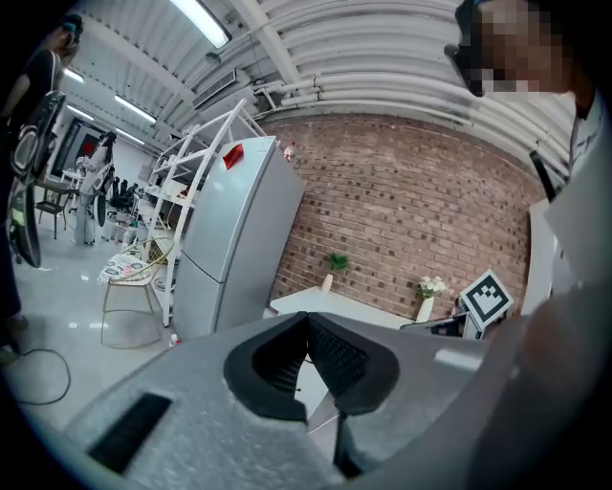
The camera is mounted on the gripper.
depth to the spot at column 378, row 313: 82 centimeters
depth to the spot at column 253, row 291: 94 centimeters
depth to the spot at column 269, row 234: 93 centimeters
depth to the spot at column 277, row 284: 120 centimeters
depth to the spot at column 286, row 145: 145 centimeters
